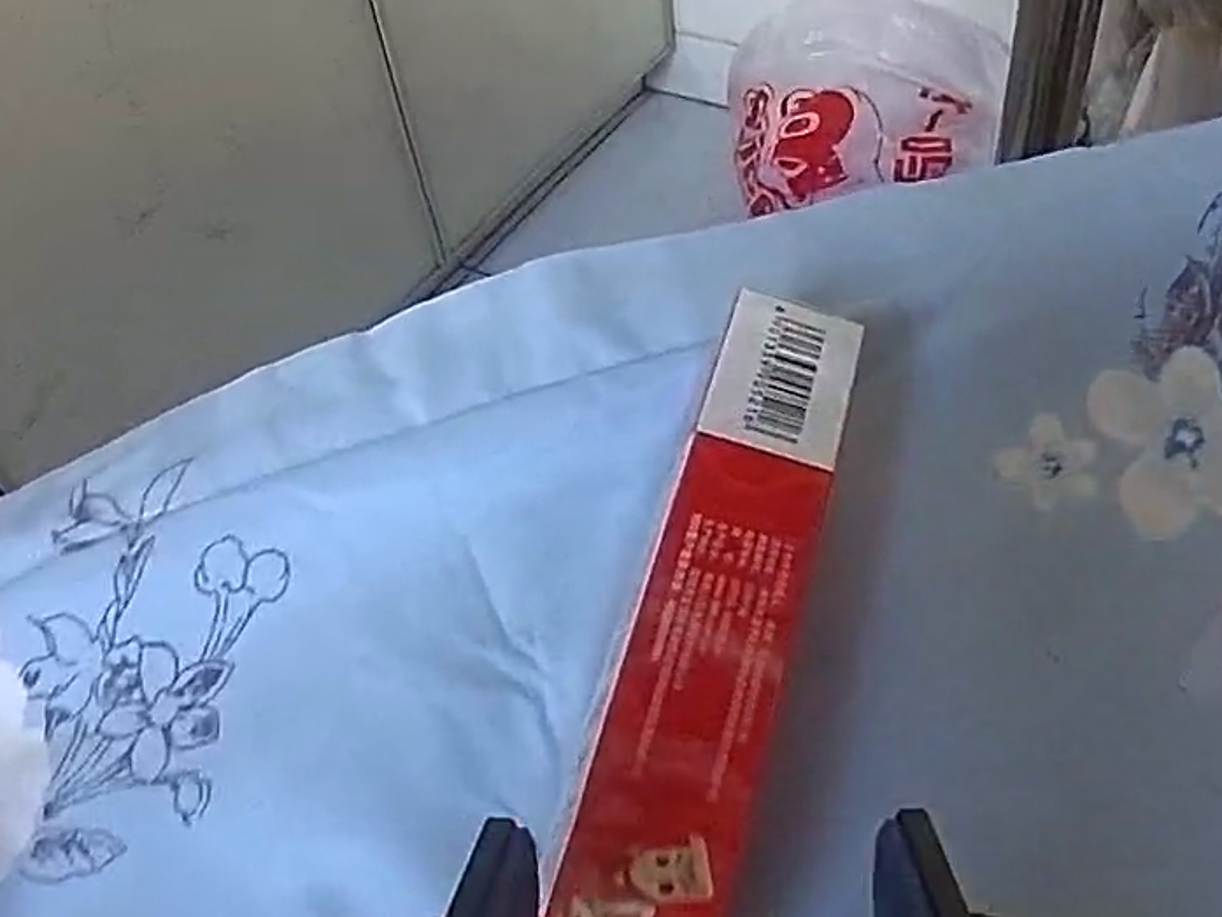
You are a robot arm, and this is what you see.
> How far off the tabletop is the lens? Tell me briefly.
The camera is at 174 millimeters.
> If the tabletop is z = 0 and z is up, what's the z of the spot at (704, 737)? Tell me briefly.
Its height is 38 millimeters.
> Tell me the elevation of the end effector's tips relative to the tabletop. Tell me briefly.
The drop is 43 millimeters.
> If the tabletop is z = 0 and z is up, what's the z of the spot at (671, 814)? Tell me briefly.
Its height is 38 millimeters.
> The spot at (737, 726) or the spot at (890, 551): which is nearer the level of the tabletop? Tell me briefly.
The spot at (890, 551) is lower.
